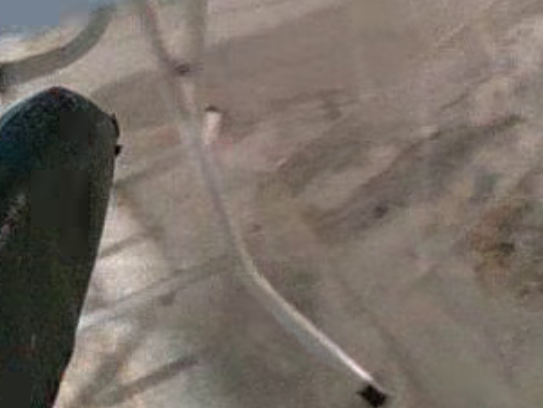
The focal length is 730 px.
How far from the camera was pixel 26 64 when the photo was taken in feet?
2.59

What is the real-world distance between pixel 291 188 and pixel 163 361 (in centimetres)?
33.4

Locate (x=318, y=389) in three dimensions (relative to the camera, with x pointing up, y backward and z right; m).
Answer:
(-0.227, -0.945, 0.058)

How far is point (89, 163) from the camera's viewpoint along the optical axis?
9.1cm

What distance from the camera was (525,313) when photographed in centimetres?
97.7

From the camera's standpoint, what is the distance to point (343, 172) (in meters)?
1.18

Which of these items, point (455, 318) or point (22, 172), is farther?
point (455, 318)

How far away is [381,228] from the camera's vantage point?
1094 millimetres

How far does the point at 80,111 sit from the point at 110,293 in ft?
3.33

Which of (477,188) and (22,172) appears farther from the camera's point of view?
(477,188)

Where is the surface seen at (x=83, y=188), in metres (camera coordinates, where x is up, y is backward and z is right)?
(0.002, -0.088, -0.022)

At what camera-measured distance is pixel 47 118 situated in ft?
0.28

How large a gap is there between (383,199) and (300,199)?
0.420 feet

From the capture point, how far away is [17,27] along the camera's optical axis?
0.29 m

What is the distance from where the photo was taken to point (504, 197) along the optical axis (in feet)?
3.63

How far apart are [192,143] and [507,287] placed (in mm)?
475

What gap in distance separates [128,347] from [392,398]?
1.150 feet

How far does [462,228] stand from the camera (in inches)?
42.40

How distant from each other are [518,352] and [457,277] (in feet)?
0.43

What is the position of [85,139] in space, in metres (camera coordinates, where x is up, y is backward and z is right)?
(0.008, -0.090, -0.023)
